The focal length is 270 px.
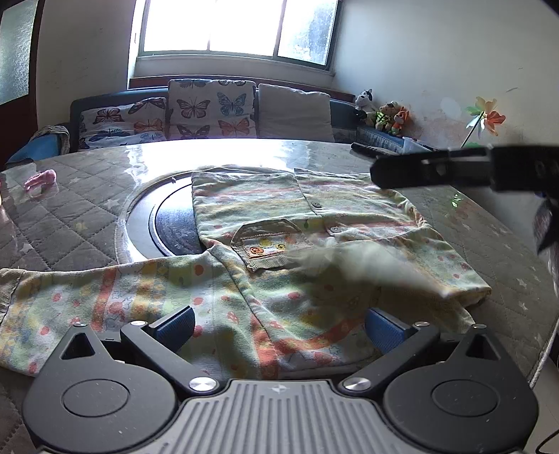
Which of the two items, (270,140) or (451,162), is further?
(270,140)

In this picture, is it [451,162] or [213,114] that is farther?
[213,114]

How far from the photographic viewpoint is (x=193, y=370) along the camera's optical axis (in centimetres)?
6.4

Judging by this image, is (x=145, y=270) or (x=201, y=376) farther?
(x=145, y=270)

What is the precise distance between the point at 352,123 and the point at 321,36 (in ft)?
4.441

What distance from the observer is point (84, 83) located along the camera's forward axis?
1.286 metres

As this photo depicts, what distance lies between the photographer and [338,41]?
2456mm

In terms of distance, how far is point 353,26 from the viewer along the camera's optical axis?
2170 millimetres

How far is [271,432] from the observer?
0.039m

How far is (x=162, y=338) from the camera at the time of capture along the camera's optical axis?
96 mm

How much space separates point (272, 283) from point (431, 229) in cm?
24.2

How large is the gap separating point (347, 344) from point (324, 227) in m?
0.163

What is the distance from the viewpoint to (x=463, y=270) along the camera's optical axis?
267mm

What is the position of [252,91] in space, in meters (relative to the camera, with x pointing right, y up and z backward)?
(-0.192, 0.955, -1.683)

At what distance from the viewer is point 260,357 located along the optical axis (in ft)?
0.482

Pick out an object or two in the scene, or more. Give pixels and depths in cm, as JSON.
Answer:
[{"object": "remote", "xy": [368, 150], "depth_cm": 68.2}, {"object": "sofa", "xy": [207, 111], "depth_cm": 158.8}, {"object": "quilted table", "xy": [65, 222], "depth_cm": 24.8}, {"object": "round black inset", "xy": [172, 225], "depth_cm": 28.1}]

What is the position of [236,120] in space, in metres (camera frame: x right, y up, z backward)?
(-0.293, 0.721, -1.681)

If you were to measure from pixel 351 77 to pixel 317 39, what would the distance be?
2.206 feet
